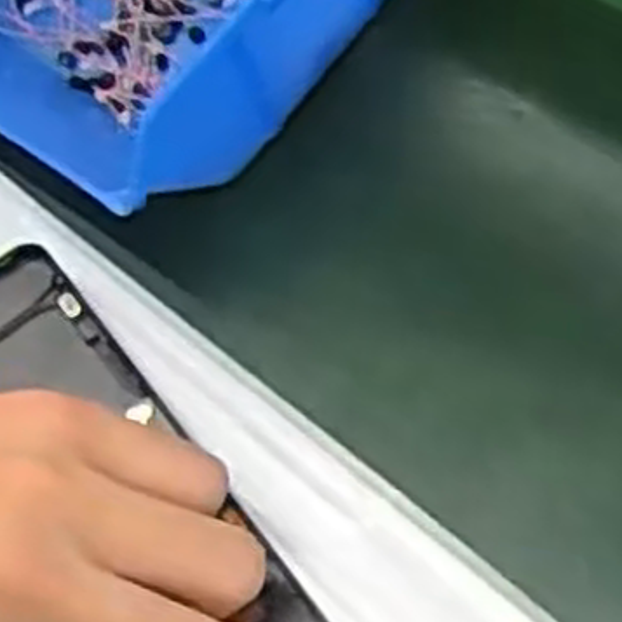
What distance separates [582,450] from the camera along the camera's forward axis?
33.1 cm

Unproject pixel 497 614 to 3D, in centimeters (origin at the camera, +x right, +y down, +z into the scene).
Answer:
(4.3, 7.0, 31.3)

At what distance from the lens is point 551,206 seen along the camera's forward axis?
14.11 inches

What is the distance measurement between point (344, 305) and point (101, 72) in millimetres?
108

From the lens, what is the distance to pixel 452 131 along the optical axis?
0.372 meters

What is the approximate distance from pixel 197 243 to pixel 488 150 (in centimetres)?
8.5

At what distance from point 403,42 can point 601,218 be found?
82mm

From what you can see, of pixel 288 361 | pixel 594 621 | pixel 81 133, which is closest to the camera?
pixel 594 621

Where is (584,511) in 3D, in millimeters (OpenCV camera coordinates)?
(66, 48, 323)

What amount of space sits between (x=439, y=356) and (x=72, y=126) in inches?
5.16

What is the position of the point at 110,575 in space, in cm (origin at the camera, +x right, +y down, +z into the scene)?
(-3.9, 5.2, 27.4)

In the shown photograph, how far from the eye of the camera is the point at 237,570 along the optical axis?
289 mm

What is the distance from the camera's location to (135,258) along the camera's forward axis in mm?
375

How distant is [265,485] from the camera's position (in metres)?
0.337

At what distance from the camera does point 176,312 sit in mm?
367

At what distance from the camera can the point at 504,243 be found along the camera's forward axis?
0.356 meters

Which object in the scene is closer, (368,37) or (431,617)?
(431,617)

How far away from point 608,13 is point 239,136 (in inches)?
4.77

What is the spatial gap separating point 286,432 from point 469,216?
0.077 meters

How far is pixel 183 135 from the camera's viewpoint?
0.352m

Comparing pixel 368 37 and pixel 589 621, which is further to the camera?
pixel 368 37

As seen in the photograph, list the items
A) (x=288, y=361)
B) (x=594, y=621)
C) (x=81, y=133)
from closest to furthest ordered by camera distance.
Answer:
(x=594, y=621), (x=288, y=361), (x=81, y=133)

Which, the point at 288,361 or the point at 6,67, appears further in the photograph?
the point at 6,67
